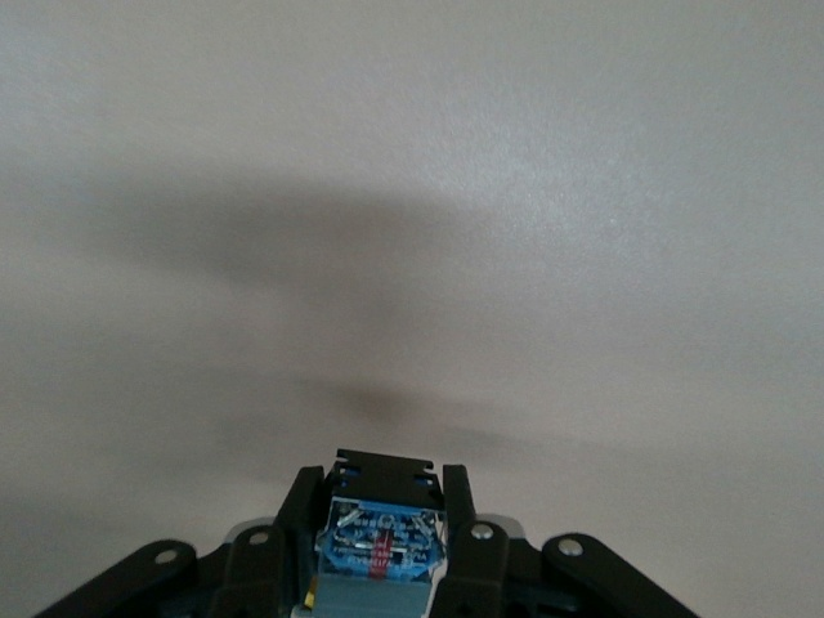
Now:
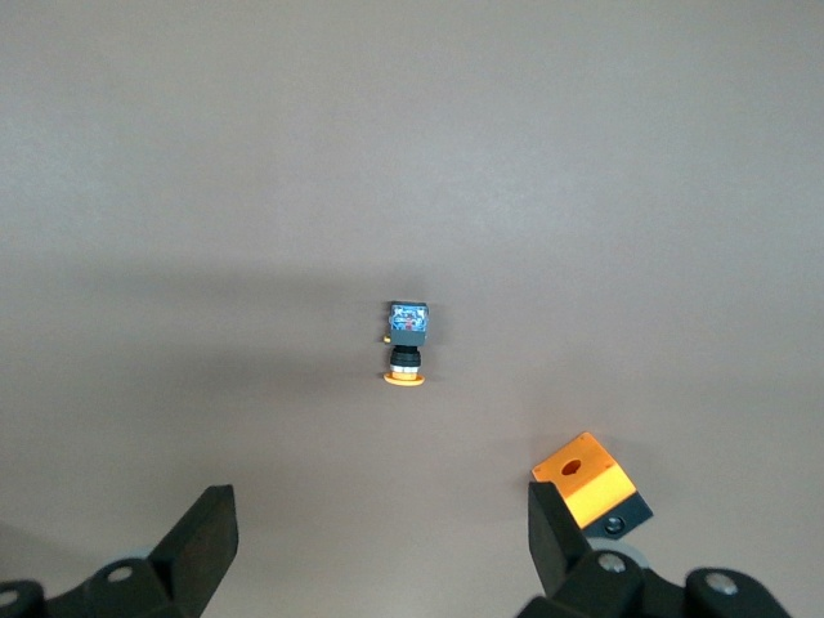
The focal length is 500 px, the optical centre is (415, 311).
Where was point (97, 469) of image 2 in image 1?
out of view
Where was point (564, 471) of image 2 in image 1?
out of view
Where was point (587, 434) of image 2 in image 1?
out of view
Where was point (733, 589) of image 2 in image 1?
on the gripper
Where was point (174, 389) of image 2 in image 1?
out of view
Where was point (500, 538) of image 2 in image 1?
out of view
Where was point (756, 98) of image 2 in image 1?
out of view
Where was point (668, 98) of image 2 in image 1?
out of view
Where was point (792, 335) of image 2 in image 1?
out of view
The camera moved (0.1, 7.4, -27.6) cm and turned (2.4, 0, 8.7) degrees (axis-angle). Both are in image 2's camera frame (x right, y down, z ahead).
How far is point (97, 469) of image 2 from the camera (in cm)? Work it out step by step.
In image 1: out of view, so can't triangulate
Depth ≈ 49.9 cm
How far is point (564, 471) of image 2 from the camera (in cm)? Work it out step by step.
In image 1: out of view, so can't triangulate
Depth ≈ 47.5 cm
